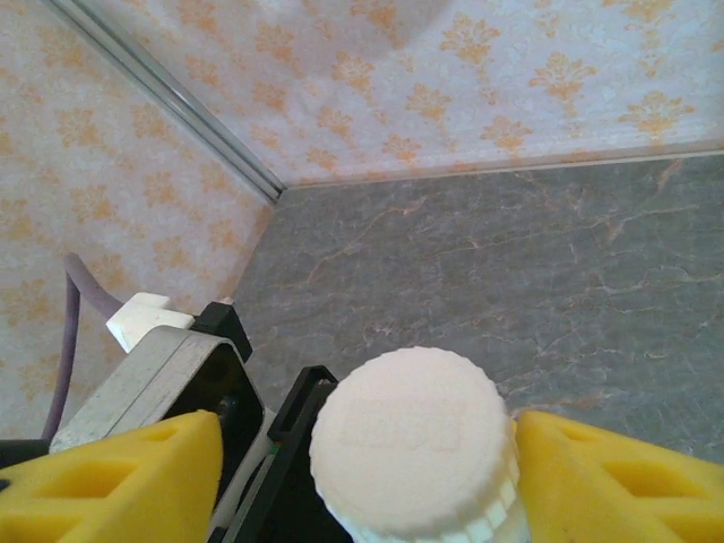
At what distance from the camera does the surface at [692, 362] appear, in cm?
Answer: 33.3
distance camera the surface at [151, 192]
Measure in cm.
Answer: 63.0
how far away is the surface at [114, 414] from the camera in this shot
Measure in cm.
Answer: 10.0
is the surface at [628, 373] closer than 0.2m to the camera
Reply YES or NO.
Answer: NO
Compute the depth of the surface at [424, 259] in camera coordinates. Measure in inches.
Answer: 20.5
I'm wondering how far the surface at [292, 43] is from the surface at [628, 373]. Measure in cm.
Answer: 46.9
